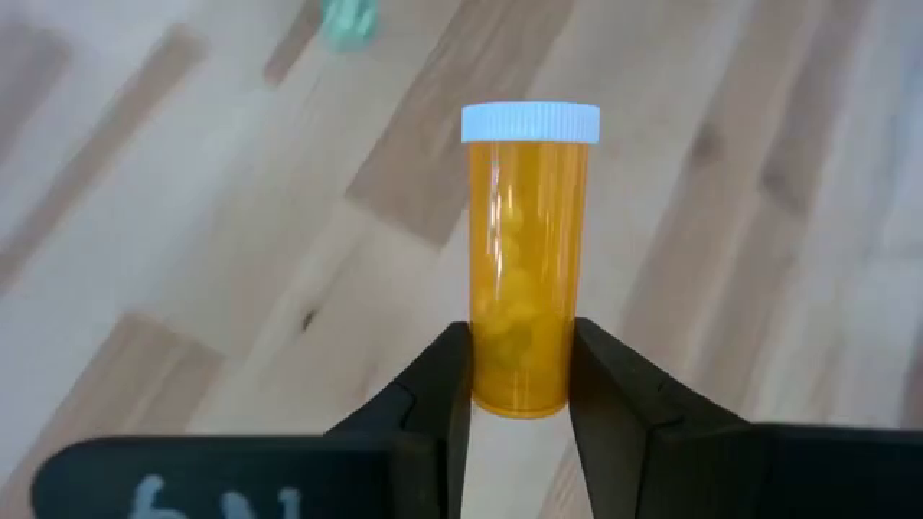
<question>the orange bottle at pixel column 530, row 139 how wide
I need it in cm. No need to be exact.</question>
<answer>2 cm.</answer>
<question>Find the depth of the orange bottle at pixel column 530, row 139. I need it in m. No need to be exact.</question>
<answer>0.08 m.</answer>
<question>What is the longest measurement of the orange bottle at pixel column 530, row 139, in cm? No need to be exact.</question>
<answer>6 cm.</answer>
